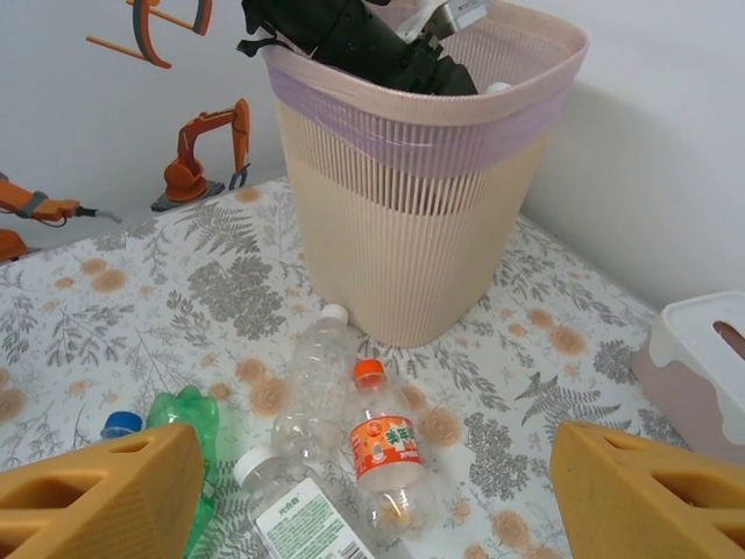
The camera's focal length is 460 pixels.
**If I nudge the white-labelled bottle located at (x=291, y=518) horizontally to decrease its separation from the gripper, does it move right or left?
1) left
2) right**
2)

**To get the white-labelled bottle located at (x=291, y=518) farther from the gripper, should someone slide it left or right in the camera image?
1) left
2) right**
1)

